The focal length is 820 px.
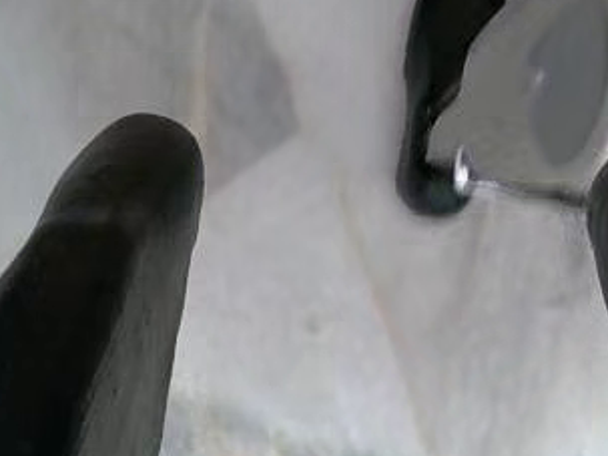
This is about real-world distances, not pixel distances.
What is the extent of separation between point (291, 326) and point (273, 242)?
6.9 centimetres

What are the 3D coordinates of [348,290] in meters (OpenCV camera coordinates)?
(0.035, 0.048, 0.652)

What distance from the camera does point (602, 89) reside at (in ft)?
0.767

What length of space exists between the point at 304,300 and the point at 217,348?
79 millimetres

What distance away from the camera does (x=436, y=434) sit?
672 mm

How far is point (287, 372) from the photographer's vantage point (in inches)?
26.35

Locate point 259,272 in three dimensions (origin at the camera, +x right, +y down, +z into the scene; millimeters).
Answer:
(-34, 34, 654)

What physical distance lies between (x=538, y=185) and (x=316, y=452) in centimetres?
45.2

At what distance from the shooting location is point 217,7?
0.614 meters

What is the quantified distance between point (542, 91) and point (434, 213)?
36.1 centimetres

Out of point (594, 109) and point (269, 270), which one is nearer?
point (594, 109)

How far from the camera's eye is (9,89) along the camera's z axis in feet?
2.098

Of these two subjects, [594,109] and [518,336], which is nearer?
[594,109]

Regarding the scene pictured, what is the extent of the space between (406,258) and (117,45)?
0.276 m

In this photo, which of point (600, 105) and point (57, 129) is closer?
point (600, 105)

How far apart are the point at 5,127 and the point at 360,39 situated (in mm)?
284

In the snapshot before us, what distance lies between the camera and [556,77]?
26.4 cm

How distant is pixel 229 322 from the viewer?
0.664m

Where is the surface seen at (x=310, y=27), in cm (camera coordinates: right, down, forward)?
(0.4, -15.2, 61.2)

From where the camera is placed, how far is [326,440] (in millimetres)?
679

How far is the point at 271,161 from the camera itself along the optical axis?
63.6 centimetres
